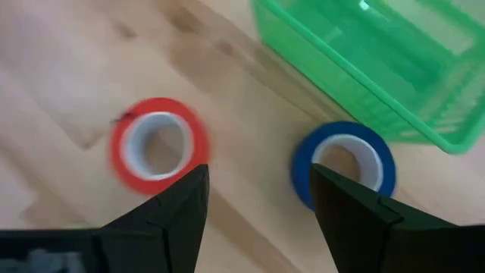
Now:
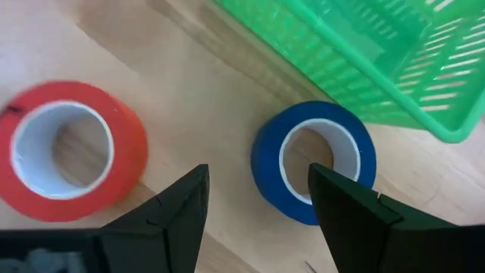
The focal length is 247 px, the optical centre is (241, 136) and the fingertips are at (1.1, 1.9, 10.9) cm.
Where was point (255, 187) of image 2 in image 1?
[293, 191]
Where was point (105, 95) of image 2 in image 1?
[188, 110]
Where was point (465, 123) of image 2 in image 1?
[466, 138]
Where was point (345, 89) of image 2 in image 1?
[369, 112]
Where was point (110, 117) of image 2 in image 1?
[191, 124]
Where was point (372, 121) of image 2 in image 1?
[392, 140]
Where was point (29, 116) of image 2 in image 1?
[138, 120]
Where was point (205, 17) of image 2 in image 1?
[259, 57]
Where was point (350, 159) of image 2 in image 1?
[372, 170]
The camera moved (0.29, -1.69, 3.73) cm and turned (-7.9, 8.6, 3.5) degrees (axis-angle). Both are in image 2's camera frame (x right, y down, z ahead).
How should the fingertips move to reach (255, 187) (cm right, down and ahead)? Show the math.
In image 1: (293, 191)
Lens distortion: small
With the camera's turn undone = (293, 191) rotated by (7.9, -8.6, -3.5) degrees = (257, 153)
Shift in y = 153 - 187 = -34 px
Pixels from centre = 153 - 136 = 17 px
Depth = (focal length * move down - pixels from centre * move ahead) / shift = (247 * (-1.69) - 17 * 3.73) / (-34) = (-417.43 - 63.41) / (-34) = -480.84 / (-34) = 14.1 cm
Right of the camera = (x - centre x) * depth / focal length = (255 - 241) * 14.1 / 247 = 0.8 cm
Down from the camera = (y - centre y) * depth / focal length = (187 - 136) * 14.1 / 247 = 2.9 cm
From the fingertips = (right, down, depth) - fingertips = (0.8, 2.9, 14.1) - (1.1, 1.9, 10.9) = (-0.3, 1.0, 3.2) cm
Between the fingers? no
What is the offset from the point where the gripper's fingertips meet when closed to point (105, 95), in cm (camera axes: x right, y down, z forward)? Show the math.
In image 1: (188, 110)
Lens distortion: small
With the camera's turn undone = (188, 110) rotated by (7.9, -8.6, -3.5) degrees = (143, 77)
Shift in x = 143 - 105 = 38 px
Pixels from centre = 143 - 241 = -98 px
Depth = (focal length * move right - pixels from centre * move ahead) / shift = (247 * 0.29 - (-98) * 3.73) / 38 = (71.63 - (-365.54)) / 38 = 437.17 / 38 = 11.5 cm
Right of the camera = (x - centre x) * depth / focal length = (105 - 241) * 11.5 / 247 = -6.3 cm
Down from the camera = (y - centre y) * depth / focal length = (95 - 136) * 11.5 / 247 = -1.9 cm
From the fingertips = (right, down, depth) - fingertips = (-6.3, -1.9, 11.5) - (1.1, 1.9, 10.9) = (-7.4, -3.8, 0.6) cm
Between the fingers? no
